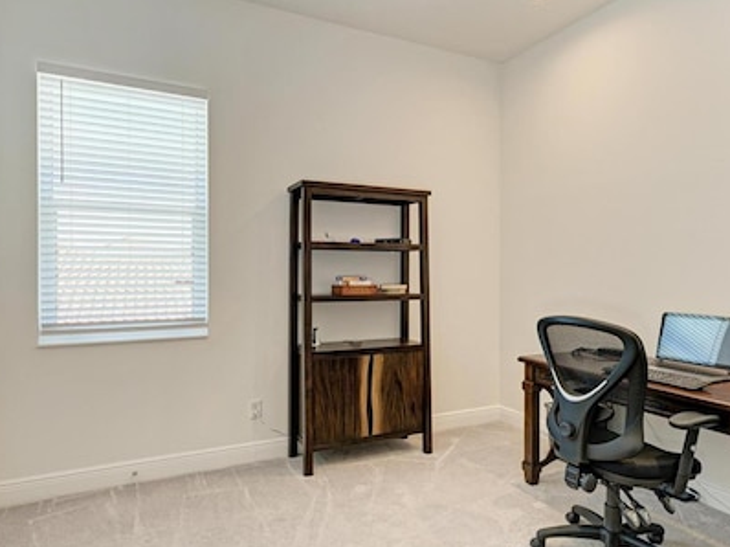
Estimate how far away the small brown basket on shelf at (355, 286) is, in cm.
348.7
